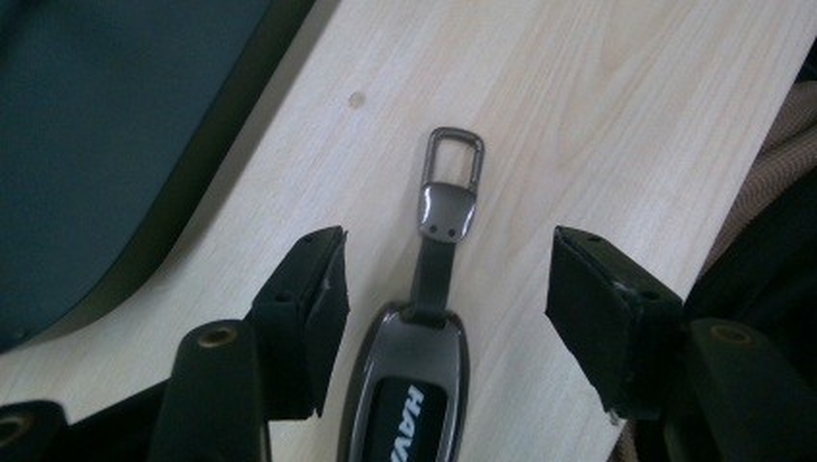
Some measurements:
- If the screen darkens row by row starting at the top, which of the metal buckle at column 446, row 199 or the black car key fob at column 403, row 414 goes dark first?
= the metal buckle
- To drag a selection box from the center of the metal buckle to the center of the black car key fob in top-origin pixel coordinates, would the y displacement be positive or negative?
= positive
